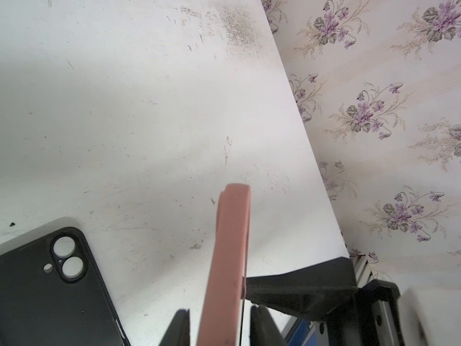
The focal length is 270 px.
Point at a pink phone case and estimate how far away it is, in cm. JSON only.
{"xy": [221, 312], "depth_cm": 8.1}
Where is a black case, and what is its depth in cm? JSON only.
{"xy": [62, 342], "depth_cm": 21.1}
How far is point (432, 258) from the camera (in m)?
0.609
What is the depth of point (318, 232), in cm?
55.4
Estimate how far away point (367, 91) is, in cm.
61.8
